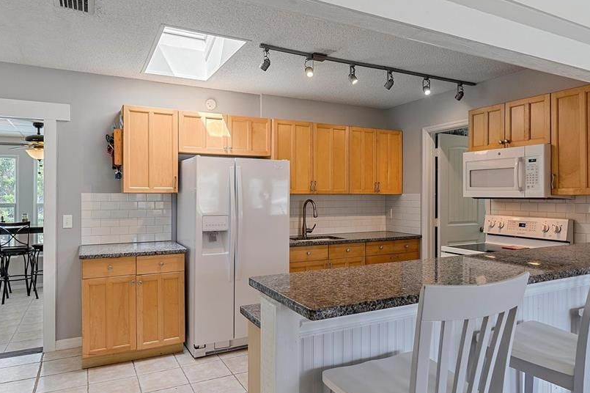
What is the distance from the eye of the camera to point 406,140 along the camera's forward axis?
496cm

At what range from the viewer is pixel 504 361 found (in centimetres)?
119

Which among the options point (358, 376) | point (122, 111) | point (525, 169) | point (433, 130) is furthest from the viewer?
point (433, 130)

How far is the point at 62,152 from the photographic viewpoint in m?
3.75

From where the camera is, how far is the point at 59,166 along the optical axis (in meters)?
3.74

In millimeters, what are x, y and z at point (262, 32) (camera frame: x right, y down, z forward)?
(-219, -1103, 2807)

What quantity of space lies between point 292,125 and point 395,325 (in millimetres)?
3170

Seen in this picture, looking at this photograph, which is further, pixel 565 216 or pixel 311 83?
pixel 311 83

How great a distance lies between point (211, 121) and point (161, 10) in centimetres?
158

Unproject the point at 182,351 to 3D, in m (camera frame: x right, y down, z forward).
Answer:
(-0.98, 1.36, 3.69)

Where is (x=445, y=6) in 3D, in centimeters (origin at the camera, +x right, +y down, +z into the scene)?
(72, -90, 194)

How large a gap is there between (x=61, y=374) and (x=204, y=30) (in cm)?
277

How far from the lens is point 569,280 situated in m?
2.00

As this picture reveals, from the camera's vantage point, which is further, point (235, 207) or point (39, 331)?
point (39, 331)

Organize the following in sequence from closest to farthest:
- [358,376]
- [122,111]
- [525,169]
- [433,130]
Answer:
1. [358,376]
2. [525,169]
3. [122,111]
4. [433,130]

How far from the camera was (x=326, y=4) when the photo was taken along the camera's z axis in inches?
66.3

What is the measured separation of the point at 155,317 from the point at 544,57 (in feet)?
11.1

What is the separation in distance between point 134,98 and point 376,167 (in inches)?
106

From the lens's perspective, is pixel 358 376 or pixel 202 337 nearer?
pixel 358 376

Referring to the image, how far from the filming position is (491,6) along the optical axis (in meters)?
2.04

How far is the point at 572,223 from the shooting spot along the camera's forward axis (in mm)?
3210

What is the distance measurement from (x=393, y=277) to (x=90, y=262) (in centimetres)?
265

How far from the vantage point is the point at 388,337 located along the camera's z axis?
1559mm
